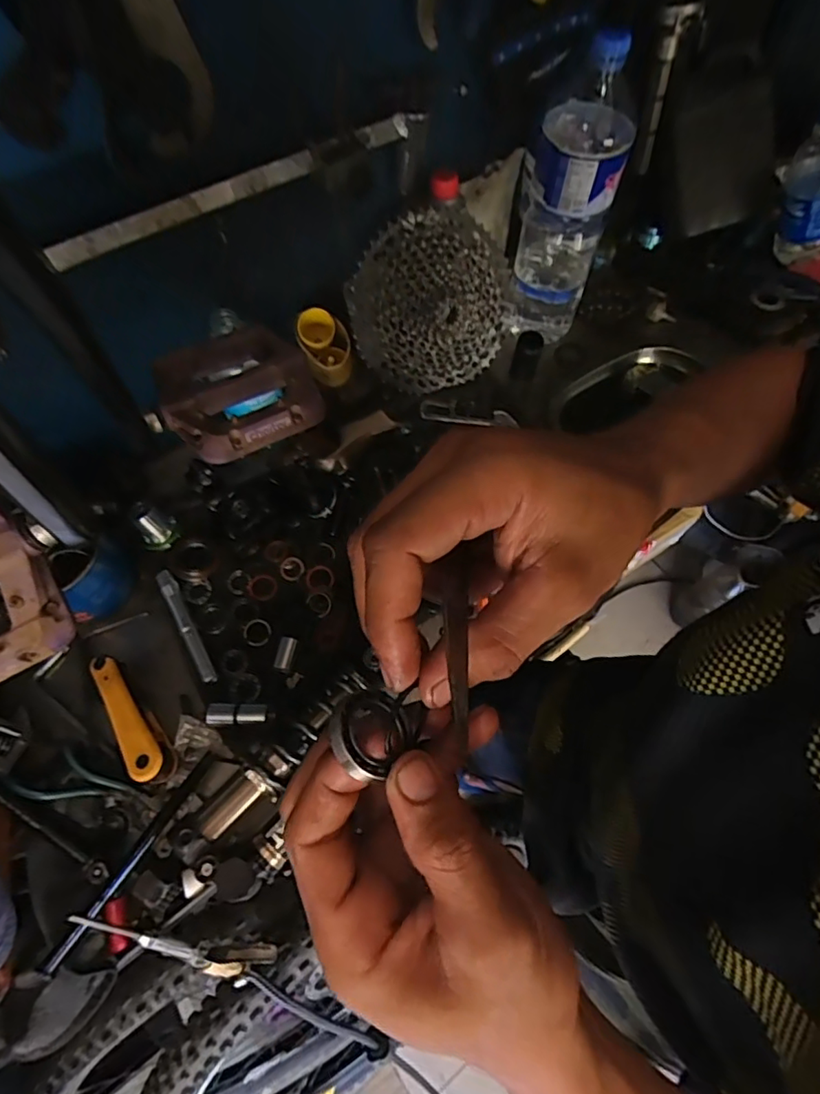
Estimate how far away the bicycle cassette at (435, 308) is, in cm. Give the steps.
Endpoints: (430, 202), (429, 394)
Actual size ≈ 22.0 cm
Size in pixels = √((430 - 429)² + (394 - 202)²) = 192 px
Focal length ≈ 550 px
Depth = focal length · actual size / size in pixels = 550 · 22.0 / 192 = 63.0 cm
